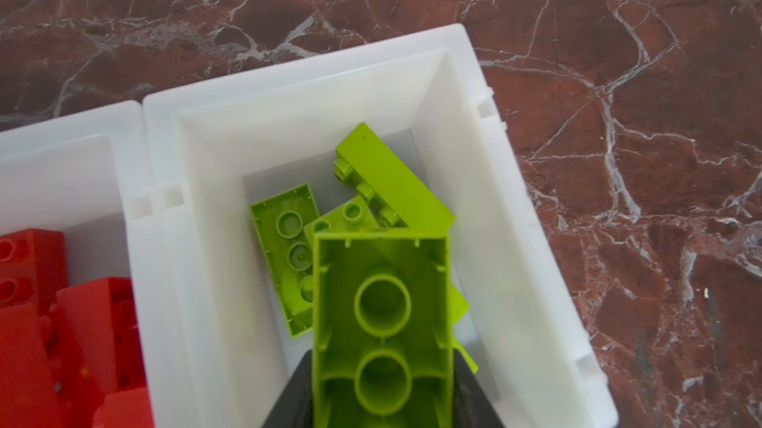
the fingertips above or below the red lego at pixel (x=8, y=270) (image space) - Below.
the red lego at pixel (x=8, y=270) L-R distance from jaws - 16.7 centimeters to the left.
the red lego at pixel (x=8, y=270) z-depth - 15.4 centimeters.
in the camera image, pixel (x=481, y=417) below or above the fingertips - Below.
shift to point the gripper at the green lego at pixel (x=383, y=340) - 0.1 centimeters to the right, 1.9 centimeters up.
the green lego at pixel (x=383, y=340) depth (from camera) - 8.0 centimeters.
